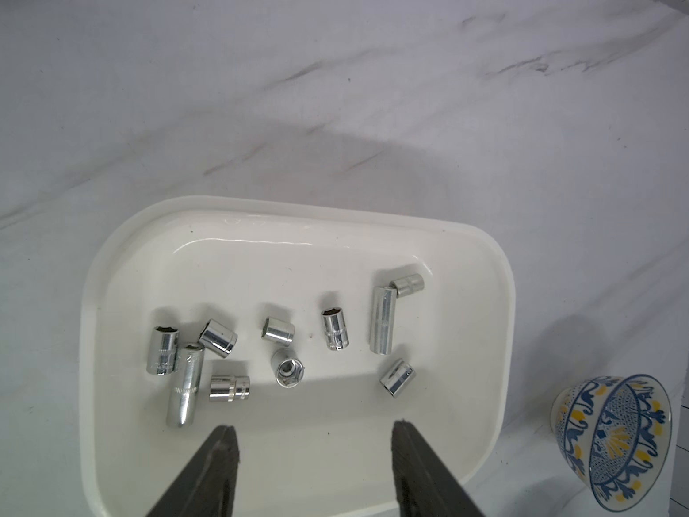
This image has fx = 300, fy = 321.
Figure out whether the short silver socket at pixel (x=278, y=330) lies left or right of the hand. Easy: left.
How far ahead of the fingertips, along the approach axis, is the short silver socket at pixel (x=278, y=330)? I'd say 10.6cm.
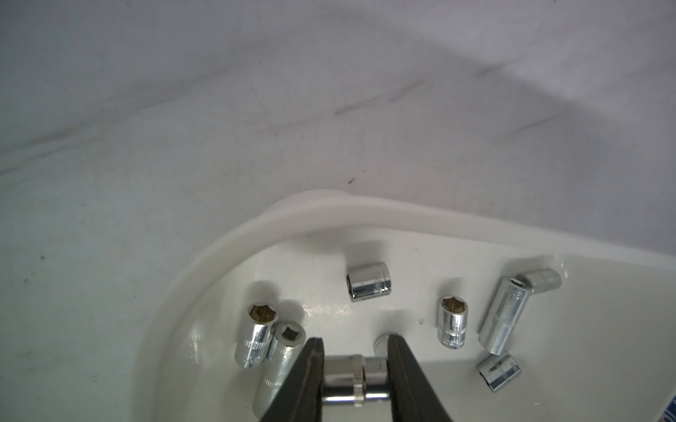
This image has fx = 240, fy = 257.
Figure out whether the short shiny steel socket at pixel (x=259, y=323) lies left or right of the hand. Easy: left.
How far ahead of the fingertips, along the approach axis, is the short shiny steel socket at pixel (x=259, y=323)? I'd say 1.5cm.
